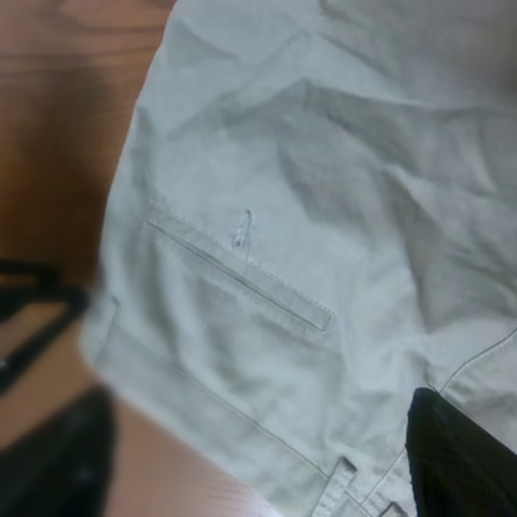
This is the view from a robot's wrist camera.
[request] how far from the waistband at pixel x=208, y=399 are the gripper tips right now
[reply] Approximately 21.8 centimeters.
